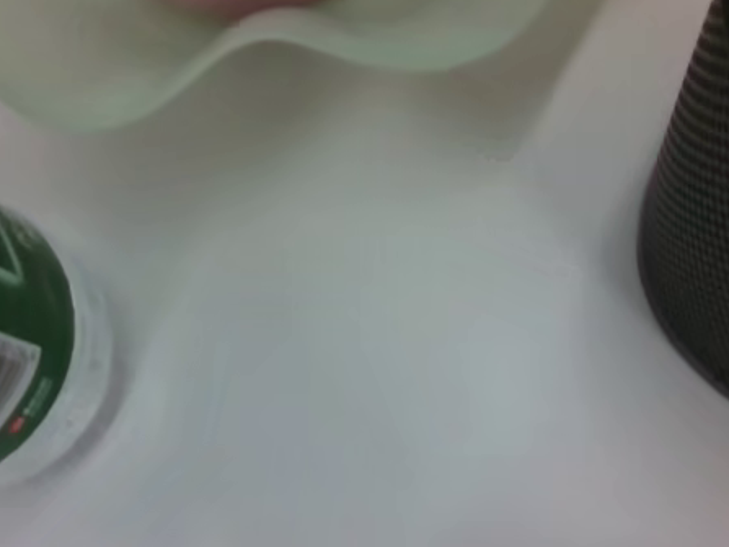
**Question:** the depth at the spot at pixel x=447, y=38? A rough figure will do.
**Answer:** 17 centimetres

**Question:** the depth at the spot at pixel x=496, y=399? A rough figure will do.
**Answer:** 20 centimetres

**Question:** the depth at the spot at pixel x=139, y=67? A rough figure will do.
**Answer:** 21 centimetres

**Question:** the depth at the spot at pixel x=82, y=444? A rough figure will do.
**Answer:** 21 centimetres

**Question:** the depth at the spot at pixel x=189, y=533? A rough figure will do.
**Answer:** 20 centimetres

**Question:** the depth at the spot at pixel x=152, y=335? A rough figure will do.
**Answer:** 22 centimetres

